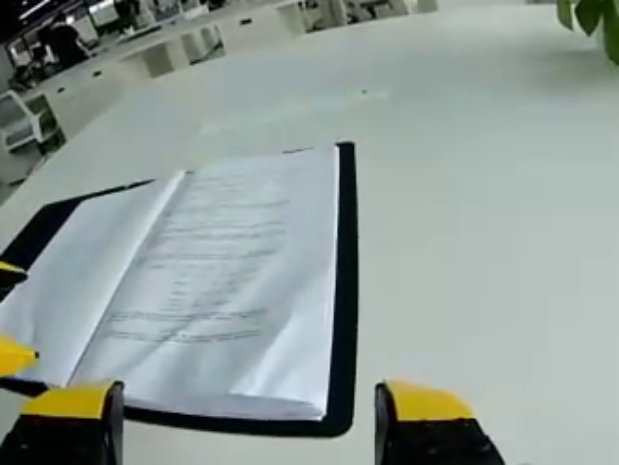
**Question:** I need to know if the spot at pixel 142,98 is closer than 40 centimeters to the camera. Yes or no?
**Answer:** no

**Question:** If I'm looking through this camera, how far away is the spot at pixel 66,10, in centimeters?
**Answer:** That's 423.3 centimeters.

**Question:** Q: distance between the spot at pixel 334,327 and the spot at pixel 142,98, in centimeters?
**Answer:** Around 91.6 centimeters, point to point.

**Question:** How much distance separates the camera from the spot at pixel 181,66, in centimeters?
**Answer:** That's 322.7 centimeters.

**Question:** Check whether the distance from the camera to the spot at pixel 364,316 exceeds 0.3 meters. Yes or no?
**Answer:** no

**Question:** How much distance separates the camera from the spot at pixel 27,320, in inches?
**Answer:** Roughly 12.0 inches.

